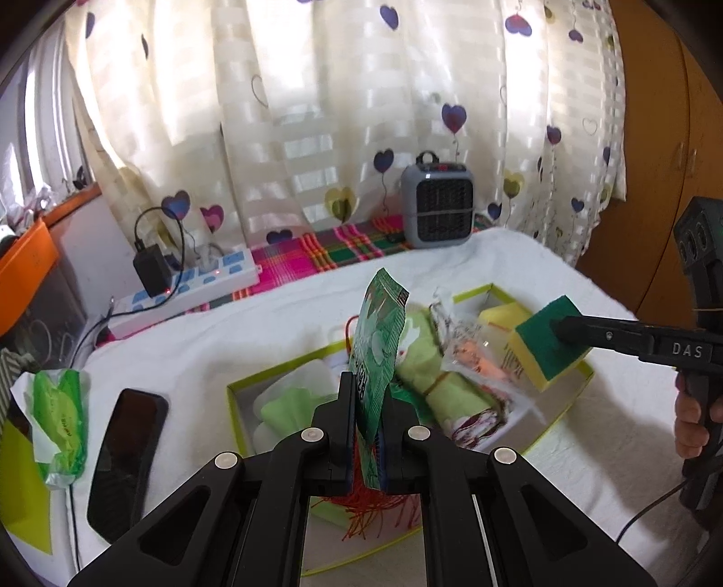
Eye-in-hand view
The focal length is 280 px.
real distance the point at (250, 79) to the point at (551, 401) - 48.6 cm
the point at (450, 472)-the point at (440, 108) closer to camera - the point at (450, 472)
the point at (551, 401) depth (from camera) - 19.3 cm
viewer distance to the point at (141, 306) - 31.1 cm
